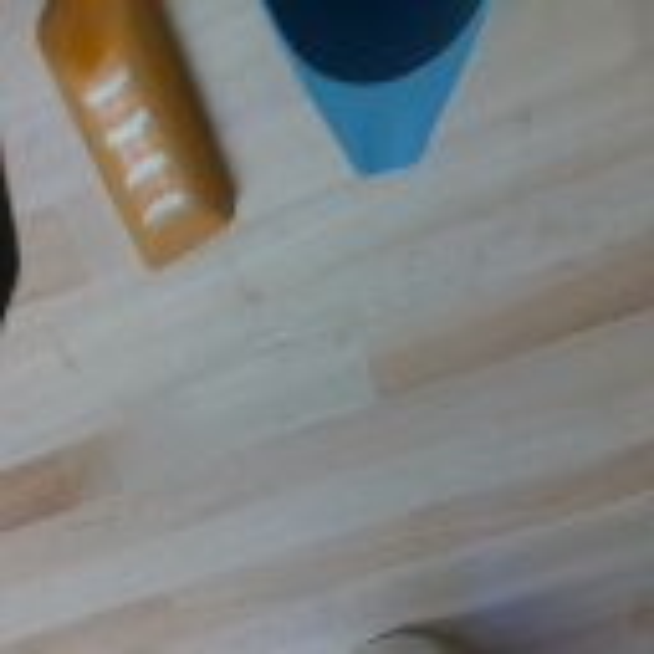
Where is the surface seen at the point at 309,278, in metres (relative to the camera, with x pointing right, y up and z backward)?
(-0.010, 0.019, -0.338)

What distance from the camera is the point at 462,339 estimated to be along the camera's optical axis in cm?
35.4

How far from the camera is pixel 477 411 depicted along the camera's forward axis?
14.75 inches

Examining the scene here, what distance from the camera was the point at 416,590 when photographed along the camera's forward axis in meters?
0.439

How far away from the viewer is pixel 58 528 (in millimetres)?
414

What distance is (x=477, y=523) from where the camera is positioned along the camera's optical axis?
0.413m

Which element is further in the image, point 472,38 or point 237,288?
point 237,288

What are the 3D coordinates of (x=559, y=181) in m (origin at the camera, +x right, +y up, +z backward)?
(0.115, 0.053, -0.315)

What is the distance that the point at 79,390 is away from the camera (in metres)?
0.368

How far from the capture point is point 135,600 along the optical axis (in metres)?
0.442

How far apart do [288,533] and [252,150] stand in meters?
0.199

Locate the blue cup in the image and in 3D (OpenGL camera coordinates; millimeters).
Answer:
[380, 74], at (17, 61, -204)

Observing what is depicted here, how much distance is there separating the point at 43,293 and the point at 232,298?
0.101m

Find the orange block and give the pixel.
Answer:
[140,125]

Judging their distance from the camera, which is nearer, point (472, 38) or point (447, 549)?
point (472, 38)

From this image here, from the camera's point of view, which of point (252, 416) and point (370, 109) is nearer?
point (370, 109)

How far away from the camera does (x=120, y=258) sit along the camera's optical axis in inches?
13.10

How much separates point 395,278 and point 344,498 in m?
0.124

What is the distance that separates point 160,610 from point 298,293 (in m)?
0.219
